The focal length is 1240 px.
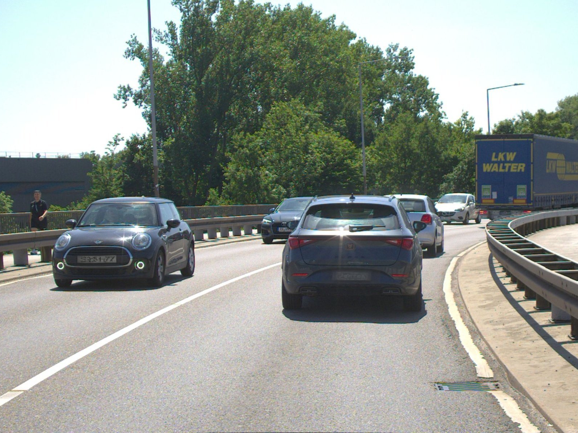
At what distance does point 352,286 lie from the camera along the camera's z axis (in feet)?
46.5

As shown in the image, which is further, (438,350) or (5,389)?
(438,350)

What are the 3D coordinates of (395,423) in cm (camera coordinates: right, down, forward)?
(69, 135, 813)

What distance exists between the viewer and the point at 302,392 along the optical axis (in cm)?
924

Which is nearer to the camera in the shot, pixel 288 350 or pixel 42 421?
pixel 42 421

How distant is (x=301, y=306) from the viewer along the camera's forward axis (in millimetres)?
14969

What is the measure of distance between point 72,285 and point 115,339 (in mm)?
7097

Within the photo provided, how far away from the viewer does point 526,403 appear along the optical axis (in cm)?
870

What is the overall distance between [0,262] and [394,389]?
1742 cm

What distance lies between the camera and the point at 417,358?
11145 mm

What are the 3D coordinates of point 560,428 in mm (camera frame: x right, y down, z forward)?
(1700, 1323, 7754)

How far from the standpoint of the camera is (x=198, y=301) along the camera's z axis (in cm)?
1690

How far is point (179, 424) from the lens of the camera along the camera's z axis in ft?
26.7

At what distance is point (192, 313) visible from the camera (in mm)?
15184

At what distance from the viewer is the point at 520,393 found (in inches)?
367

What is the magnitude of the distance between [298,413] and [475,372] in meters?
2.33

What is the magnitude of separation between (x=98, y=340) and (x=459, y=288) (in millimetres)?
7453

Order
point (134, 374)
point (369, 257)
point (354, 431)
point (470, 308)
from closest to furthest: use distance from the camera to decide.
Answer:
point (354, 431) < point (134, 374) < point (369, 257) < point (470, 308)

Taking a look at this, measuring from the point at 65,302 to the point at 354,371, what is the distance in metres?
7.47

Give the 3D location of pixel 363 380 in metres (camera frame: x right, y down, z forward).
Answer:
(0.60, 1.30, 9.88)

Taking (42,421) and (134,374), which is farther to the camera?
(134,374)

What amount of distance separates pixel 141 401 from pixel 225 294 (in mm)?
9143

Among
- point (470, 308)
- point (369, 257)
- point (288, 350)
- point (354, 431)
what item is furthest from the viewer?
point (470, 308)
